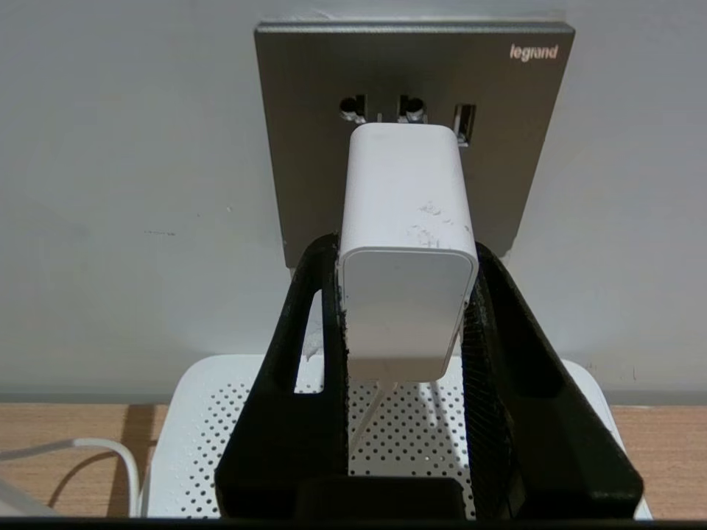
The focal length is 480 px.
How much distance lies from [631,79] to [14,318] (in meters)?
0.265

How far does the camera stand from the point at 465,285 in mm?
107

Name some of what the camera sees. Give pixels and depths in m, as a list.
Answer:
- router [208,412]: 0.217 m
- adapter [404,244]: 0.101 m
- wall socket [519,147]: 0.148 m

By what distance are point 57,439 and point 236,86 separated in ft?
0.689

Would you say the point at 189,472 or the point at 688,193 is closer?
the point at 688,193

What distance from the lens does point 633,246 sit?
18.4cm

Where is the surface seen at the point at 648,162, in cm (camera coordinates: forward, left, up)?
(16.0, -9.9, 3.5)

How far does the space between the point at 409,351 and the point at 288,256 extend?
0.232 feet

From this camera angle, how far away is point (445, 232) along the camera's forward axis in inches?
4.08

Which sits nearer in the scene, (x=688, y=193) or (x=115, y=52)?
(x=115, y=52)

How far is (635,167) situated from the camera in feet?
0.528

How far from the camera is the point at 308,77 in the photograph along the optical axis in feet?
0.437

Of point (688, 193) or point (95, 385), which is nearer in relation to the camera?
point (688, 193)

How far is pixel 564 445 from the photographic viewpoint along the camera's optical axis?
7.2 cm

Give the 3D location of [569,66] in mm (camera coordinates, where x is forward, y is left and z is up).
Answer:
(139, -63, 58)

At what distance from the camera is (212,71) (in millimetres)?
142

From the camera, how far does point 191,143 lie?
15.9 cm

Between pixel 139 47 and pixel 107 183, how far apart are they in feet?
0.173
